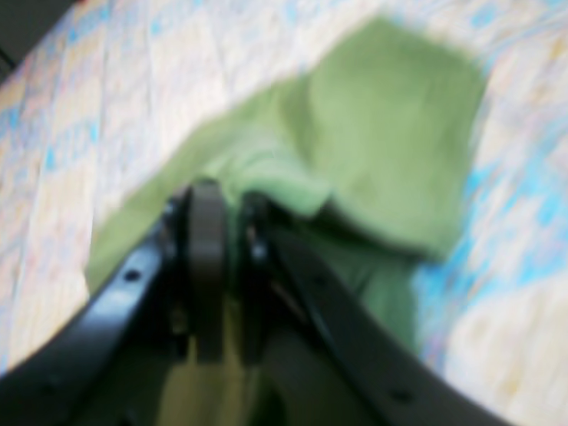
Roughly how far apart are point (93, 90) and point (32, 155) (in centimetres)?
12.7

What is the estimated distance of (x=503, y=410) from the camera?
221 millimetres

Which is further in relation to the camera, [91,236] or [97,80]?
[97,80]

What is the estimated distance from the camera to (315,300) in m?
0.08

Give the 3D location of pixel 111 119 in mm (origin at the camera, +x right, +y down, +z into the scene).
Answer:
(-221, -120, 520)

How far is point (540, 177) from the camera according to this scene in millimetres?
290

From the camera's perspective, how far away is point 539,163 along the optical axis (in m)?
0.30

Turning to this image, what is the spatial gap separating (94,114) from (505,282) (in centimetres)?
50.5

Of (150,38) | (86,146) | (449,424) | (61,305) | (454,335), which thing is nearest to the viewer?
(449,424)

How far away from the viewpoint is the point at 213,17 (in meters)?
0.57

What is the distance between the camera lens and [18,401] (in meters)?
0.05

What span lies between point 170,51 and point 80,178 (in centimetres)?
21.8

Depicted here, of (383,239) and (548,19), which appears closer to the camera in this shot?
(383,239)

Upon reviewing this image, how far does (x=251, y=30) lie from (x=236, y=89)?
105 mm

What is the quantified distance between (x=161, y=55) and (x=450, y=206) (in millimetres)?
449

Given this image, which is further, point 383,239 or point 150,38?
point 150,38

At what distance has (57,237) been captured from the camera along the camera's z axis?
1.377 ft

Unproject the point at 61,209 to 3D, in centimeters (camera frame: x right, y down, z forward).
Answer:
(-25.2, -0.4, 44.7)

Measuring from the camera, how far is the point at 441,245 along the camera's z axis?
10.61 inches

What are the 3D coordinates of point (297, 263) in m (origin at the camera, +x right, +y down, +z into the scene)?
(0.002, 0.010, 0.087)

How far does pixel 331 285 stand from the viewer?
0.08 meters

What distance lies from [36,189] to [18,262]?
11.1cm

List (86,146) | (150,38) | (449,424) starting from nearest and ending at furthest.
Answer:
(449,424) < (86,146) < (150,38)
